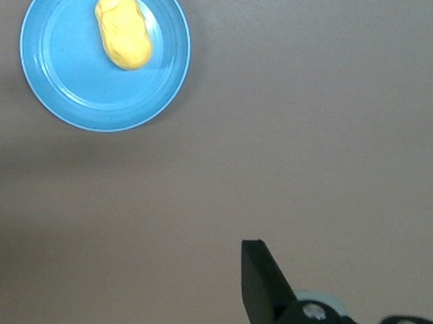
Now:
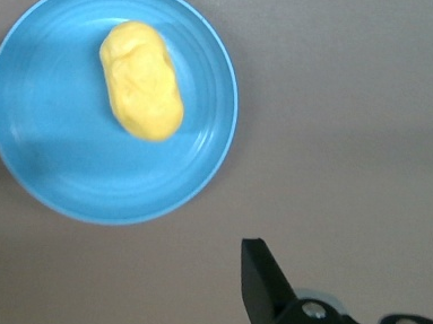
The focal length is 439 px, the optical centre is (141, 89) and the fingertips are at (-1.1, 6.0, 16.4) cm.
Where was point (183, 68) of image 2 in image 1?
[153, 22]
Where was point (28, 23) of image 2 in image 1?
out of view
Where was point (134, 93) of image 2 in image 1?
[118, 34]
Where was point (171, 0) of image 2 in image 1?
out of view
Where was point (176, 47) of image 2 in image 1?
[148, 8]
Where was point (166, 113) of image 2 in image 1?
[140, 47]
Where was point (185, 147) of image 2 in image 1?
[157, 78]
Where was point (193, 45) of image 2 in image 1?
[159, 6]
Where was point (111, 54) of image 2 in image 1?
[101, 9]
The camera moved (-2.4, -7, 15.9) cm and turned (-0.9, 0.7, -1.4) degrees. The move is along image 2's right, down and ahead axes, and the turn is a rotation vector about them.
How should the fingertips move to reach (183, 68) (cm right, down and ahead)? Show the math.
Same point in image 1: (153, 22)
Lens distortion: small
Without the rotation = (153, 22) rotated by (0.9, -0.7, 1.4) degrees = (149, 15)
Shift in y = 15 − 68 = -53 px
Pixels from centre = 15 − 89 = -74 px
Depth = (focal length × move down − pixels from centre × move ahead) ÷ shift = (439 × (-7) − (-74) × 15.9) ÷ (-53) = (-3073 − (-1176.6)) ÷ (-53) = -1896.4 ÷ (-53) = 35.8 cm
Right of the camera = (x − centre x) × depth ÷ focal length = (183 − 141) × 35.8 ÷ 439 = 3.4 cm
Down from the camera = (y − centre y) × depth ÷ focal length = (68 − 89) × 35.8 ÷ 439 = -1.7 cm
Offset = (right, down, depth) − fingertips = (3.4, -1.7, 35.8) − (-1.1, 6.0, 16.4) = (4.5, -7.7, 19.4) cm
Is that point where the fingertips would close? no
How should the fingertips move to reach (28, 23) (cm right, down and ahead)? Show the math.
Same point in image 1: out of view, so can't triangulate
Estimated depth ≈ 34.2 cm
Right of the camera = (x − centre x) × depth ÷ focal length = (28 − 141) × 34.2 ÷ 439 = -8.8 cm
Down from the camera = (y − centre y) × depth ÷ focal length = (23 − 89) × 34.2 ÷ 439 = -5.1 cm
Offset = (right, down, depth) − fingertips = (-8.8, -5.1, 34.2) − (-1.1, 6.0, 16.4) = (-7.7, -11.1, 17.8) cm
Is that point where the fingertips would close? no
